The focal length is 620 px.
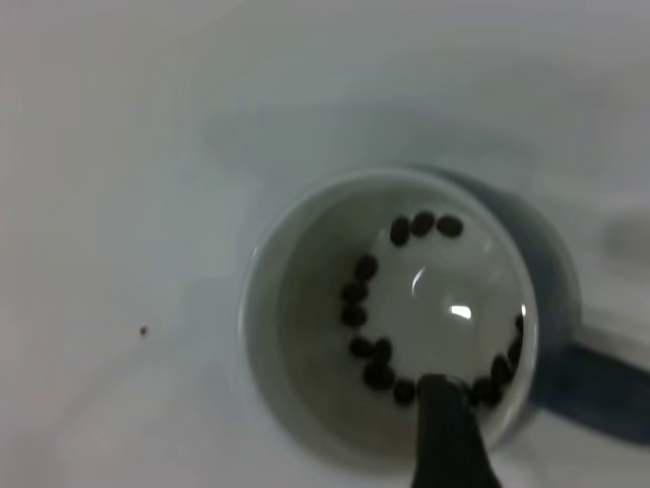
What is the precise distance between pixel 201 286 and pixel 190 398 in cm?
5.4

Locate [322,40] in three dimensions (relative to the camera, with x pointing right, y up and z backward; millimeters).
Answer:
(1, 96, -284)

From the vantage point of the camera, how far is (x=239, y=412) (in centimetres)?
28.9

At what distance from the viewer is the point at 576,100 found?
24.1 cm

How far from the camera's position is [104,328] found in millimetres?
322

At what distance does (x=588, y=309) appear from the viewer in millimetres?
235

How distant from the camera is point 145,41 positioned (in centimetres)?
32.1

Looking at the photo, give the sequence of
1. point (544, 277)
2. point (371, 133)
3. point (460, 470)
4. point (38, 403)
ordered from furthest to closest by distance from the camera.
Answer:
point (38, 403) > point (371, 133) > point (544, 277) > point (460, 470)

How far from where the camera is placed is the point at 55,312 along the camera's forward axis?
0.334 metres

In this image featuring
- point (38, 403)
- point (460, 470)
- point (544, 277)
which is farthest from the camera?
point (38, 403)

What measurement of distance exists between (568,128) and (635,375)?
95 millimetres

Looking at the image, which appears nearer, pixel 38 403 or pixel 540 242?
pixel 540 242

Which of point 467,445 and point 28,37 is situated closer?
point 467,445

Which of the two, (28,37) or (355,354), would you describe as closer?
(355,354)

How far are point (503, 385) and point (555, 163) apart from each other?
88mm

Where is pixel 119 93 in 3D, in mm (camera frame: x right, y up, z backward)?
(-104, 82, -325)

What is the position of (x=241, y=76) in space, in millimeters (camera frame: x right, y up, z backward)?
(-38, 83, -299)

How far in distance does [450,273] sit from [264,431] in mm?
114

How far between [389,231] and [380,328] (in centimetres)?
4.1

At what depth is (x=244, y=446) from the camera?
0.287m

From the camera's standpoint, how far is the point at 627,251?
231mm

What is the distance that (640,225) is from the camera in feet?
0.756

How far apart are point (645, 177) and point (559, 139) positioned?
0.111ft
